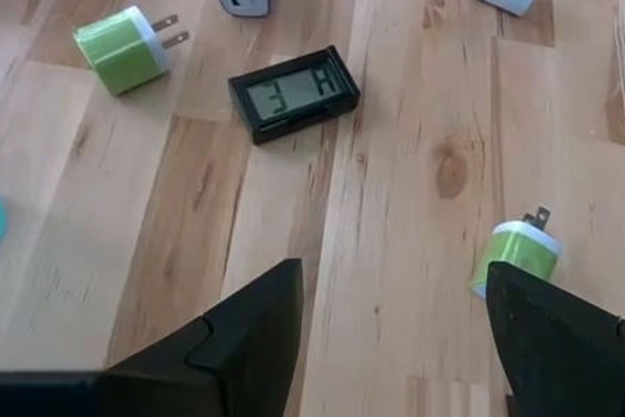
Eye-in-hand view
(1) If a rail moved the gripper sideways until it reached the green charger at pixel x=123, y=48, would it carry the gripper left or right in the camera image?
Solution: left
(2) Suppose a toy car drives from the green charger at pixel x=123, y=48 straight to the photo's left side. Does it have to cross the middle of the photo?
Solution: no
